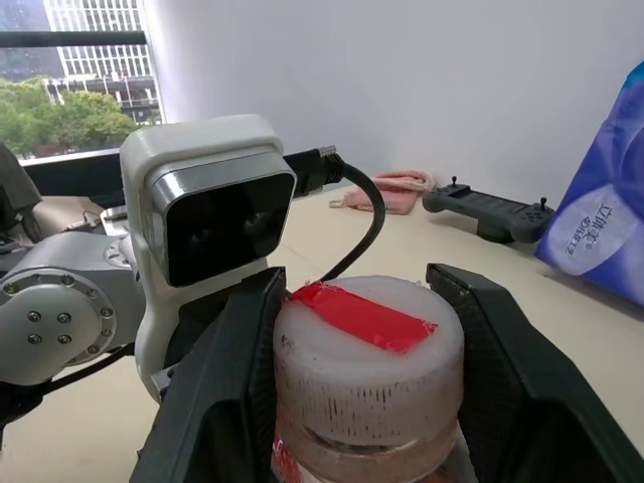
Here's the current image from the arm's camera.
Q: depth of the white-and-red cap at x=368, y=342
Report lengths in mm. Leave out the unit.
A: 74
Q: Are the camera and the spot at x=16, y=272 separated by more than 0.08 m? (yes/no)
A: yes
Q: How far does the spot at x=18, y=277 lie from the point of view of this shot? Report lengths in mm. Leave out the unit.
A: 185
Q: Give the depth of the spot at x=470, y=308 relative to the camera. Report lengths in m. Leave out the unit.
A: 0.077
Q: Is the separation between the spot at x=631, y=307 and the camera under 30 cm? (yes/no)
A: no
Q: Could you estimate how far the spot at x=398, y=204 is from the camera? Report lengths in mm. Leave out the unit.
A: 790
